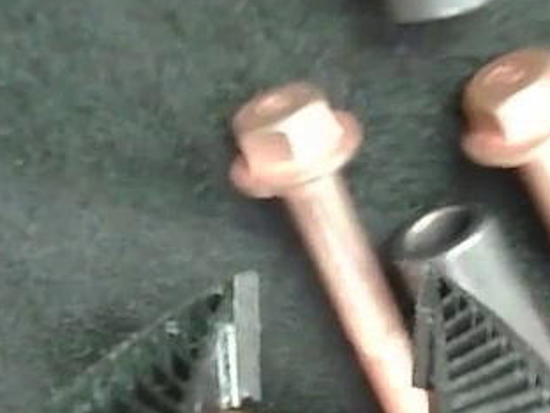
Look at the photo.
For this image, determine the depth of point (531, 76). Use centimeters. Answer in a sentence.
The camera sees point (531, 76) at a depth of 10.8 cm.
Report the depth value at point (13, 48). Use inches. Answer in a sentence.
Measured from the camera, point (13, 48) is 4.7 in away.
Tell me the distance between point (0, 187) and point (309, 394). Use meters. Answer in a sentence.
Measured in 3D, the distance from point (0, 187) to point (309, 394) is 0.063 m.
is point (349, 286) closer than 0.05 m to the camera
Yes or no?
no
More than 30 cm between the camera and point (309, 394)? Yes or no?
no
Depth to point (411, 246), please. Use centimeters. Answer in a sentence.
Looking through the camera, point (411, 246) is about 12.7 cm away.
